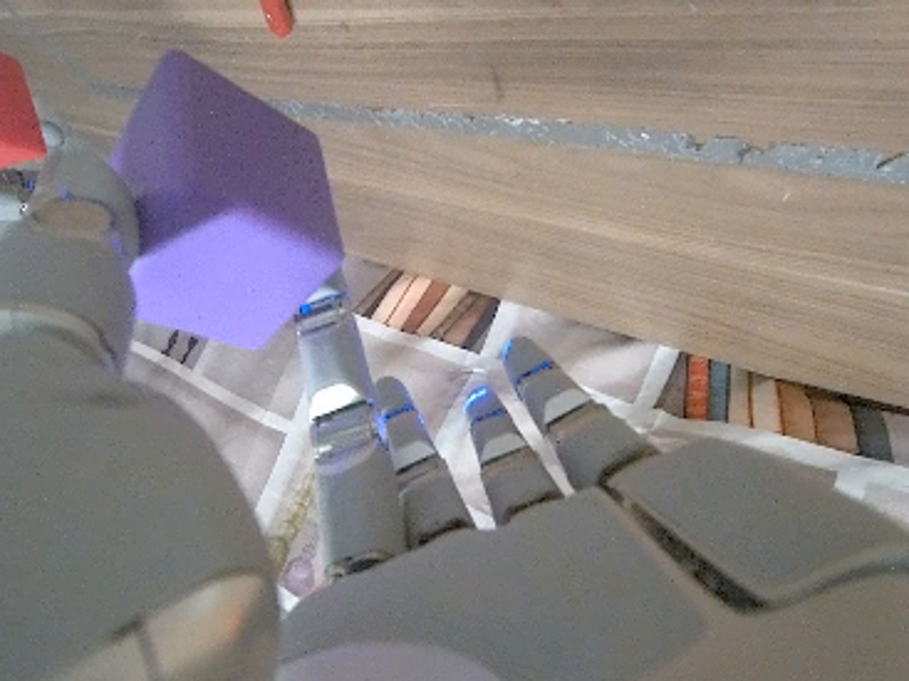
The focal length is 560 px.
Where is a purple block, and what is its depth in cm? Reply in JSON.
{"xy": [214, 157], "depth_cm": 11.8}
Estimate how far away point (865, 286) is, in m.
0.32
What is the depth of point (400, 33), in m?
0.32
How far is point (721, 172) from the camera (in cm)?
29.8
